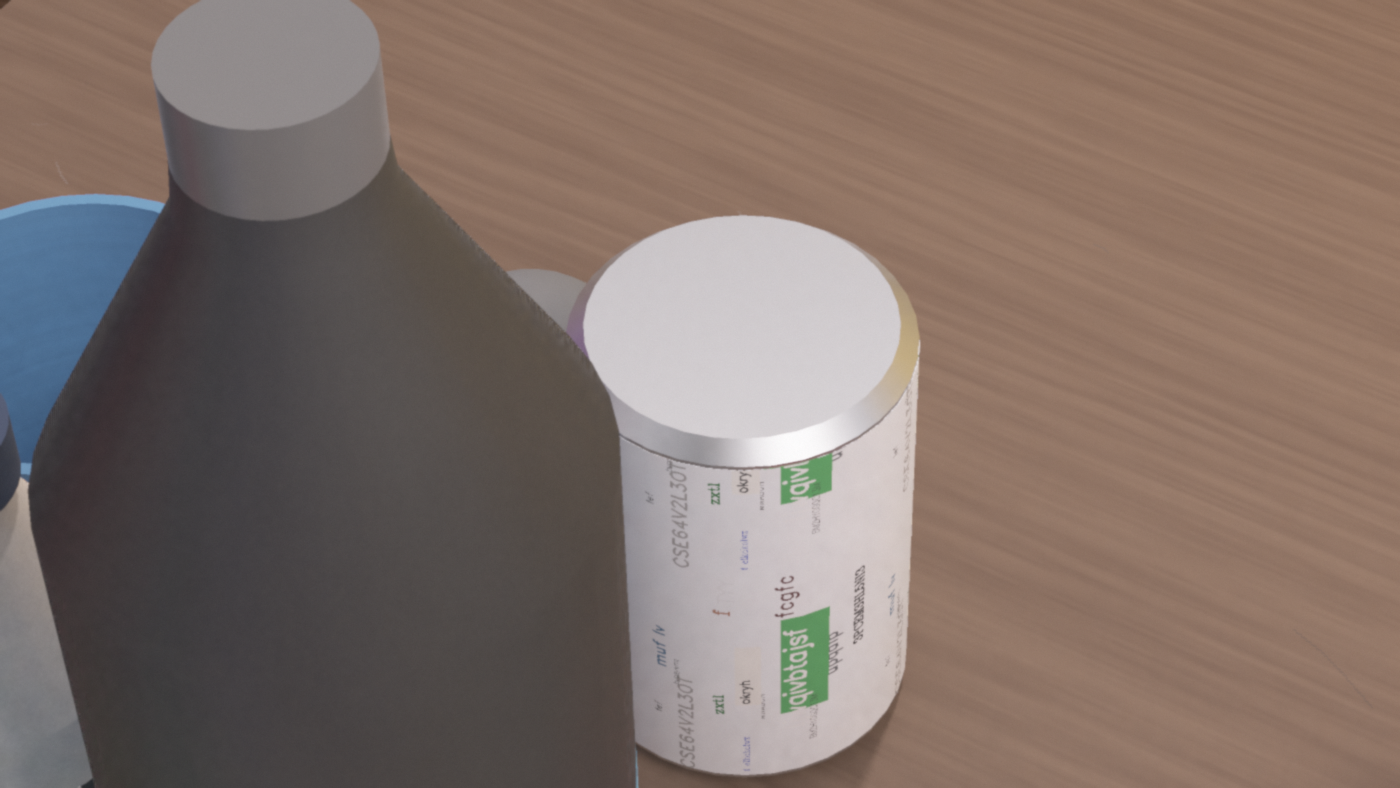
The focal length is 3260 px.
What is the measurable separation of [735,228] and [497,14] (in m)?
0.244

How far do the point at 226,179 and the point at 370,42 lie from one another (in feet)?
0.086

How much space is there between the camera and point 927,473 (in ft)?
2.614

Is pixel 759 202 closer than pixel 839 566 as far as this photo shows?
No

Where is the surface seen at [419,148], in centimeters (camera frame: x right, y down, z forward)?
(-7.6, -6.7, 88.3)

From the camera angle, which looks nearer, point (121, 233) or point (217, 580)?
point (217, 580)

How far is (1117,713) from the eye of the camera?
74.4cm

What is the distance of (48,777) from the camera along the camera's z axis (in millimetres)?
594

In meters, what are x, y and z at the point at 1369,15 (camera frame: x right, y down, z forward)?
(0.188, -0.106, 0.915)

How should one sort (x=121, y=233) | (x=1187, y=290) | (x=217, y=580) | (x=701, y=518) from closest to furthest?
(x=217, y=580)
(x=701, y=518)
(x=121, y=233)
(x=1187, y=290)

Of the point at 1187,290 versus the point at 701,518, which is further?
the point at 1187,290

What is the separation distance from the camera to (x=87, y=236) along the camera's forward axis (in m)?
0.728

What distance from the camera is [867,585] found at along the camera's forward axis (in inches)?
27.47

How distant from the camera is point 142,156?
2.897 feet

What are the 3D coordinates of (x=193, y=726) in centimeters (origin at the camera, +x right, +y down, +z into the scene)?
(-7.2, 4.7, 46.5)

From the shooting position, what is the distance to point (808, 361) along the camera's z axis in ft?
2.197

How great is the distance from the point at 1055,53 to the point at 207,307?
0.502m

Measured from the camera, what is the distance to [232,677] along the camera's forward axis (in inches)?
17.90

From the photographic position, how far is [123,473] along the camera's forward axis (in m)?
0.455

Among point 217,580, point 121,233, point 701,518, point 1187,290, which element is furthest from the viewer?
point 1187,290

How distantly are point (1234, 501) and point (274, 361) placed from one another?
1.303 feet

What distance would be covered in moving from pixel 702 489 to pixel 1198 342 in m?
0.210

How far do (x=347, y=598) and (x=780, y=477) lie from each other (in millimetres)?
218
